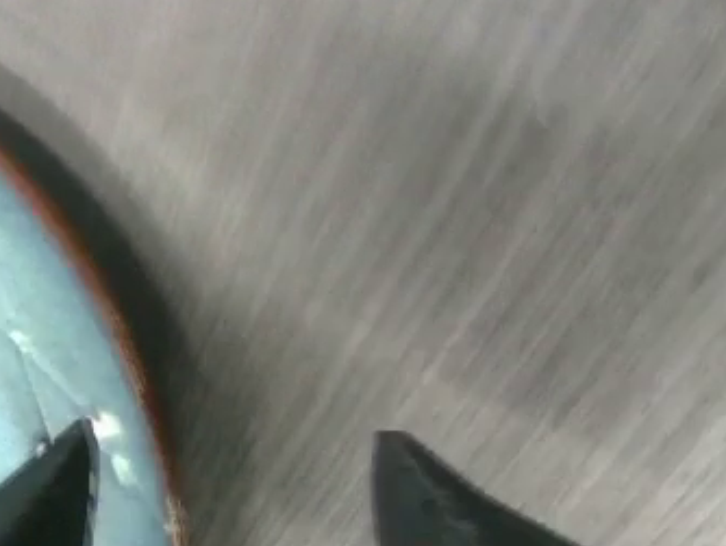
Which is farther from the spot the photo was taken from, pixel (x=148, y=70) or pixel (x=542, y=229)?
pixel (x=148, y=70)
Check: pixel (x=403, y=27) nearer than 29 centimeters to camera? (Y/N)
Y
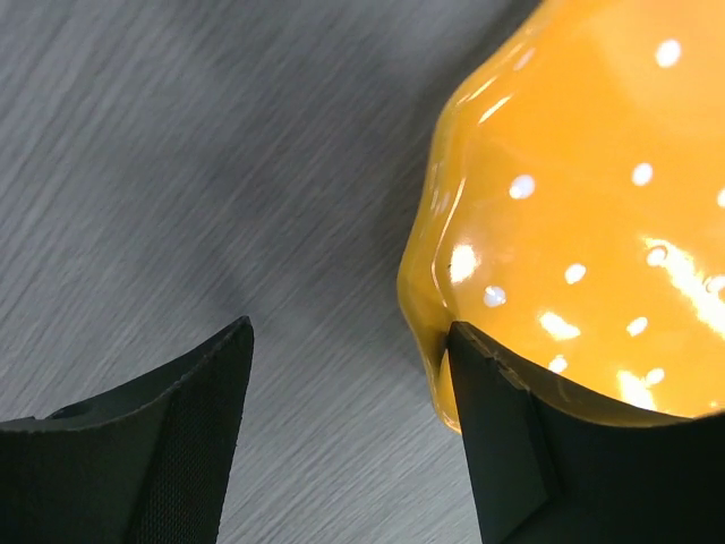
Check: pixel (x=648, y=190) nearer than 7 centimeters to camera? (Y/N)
N
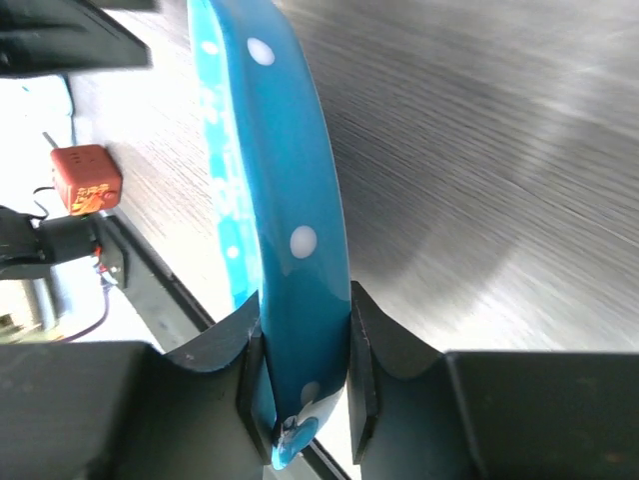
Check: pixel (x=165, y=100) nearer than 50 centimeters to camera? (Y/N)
Y
